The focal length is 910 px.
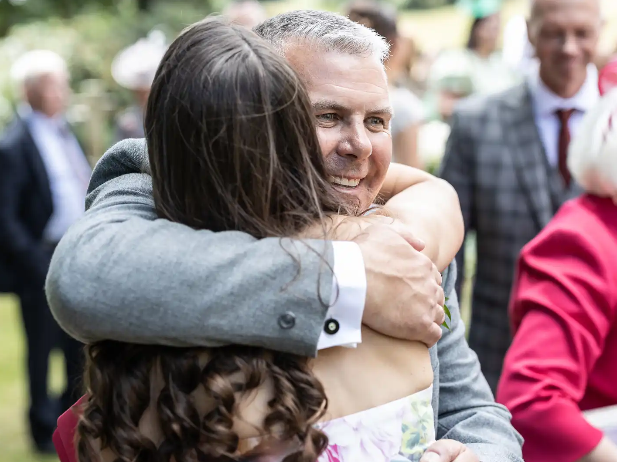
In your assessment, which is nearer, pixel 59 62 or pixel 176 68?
pixel 176 68

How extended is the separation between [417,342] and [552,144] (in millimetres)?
2340

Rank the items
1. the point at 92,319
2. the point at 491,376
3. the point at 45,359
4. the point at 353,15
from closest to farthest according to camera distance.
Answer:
the point at 92,319 → the point at 491,376 → the point at 353,15 → the point at 45,359

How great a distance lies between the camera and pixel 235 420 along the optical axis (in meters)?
1.38

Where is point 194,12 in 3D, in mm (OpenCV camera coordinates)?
(-2090, -3995, 16677)

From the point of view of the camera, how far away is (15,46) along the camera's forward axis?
1568 cm

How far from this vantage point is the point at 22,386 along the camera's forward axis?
7837 mm

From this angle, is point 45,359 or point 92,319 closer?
point 92,319

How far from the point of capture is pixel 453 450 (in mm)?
1655

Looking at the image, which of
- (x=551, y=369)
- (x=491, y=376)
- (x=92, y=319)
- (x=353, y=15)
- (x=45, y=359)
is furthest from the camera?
(x=45, y=359)

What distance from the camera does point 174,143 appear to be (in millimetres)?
1445

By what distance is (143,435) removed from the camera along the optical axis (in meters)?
1.38

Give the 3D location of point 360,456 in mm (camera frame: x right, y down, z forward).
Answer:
(86, 369, 1485)

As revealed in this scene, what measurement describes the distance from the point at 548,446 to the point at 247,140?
1372 mm

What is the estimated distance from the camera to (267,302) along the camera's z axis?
4.59 ft

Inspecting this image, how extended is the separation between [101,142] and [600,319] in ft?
34.9

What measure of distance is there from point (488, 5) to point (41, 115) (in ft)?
18.3

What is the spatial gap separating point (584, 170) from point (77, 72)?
13326mm

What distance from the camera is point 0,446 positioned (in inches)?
248

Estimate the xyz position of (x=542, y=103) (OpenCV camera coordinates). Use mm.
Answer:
(961, -523, 3764)

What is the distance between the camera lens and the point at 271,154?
1.42m

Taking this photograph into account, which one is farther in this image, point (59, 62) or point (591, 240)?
point (59, 62)

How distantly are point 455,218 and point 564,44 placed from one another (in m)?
2.16
